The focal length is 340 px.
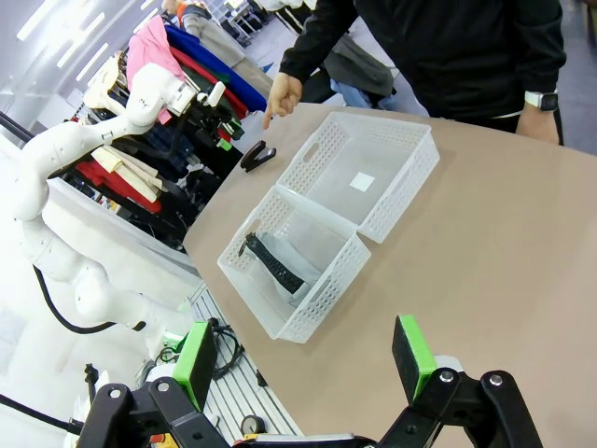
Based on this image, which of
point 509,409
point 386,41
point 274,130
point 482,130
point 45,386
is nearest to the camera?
point 509,409

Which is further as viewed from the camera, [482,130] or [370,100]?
[370,100]

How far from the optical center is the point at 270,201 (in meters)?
0.736

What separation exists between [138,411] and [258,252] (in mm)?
517

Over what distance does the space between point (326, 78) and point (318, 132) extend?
5.543ft

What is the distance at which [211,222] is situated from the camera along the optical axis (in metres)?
1.018

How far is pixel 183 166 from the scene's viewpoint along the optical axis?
208.6cm

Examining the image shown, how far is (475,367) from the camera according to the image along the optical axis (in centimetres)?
35.8

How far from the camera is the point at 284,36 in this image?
14.756ft

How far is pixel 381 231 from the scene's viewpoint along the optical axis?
0.547 meters

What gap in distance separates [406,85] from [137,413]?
2641 mm

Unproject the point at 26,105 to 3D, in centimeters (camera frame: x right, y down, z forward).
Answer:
(-339.6, -156.4, 302.1)

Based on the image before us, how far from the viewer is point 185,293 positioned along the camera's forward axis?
2240 mm

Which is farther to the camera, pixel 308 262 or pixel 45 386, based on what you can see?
pixel 45 386

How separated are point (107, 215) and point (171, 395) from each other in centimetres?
220.3

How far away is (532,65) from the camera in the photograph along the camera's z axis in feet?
1.389

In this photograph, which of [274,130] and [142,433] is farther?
[274,130]

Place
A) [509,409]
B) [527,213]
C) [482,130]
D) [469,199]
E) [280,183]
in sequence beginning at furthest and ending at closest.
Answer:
[280,183]
[482,130]
[469,199]
[527,213]
[509,409]

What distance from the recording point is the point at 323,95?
6.973ft

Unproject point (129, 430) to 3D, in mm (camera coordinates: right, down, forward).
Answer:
(-52, 62, 82)

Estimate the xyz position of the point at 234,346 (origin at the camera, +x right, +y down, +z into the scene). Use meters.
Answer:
(-0.174, 0.315, 0.871)

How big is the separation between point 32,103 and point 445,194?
4.656 m

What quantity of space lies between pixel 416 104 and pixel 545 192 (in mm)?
1956
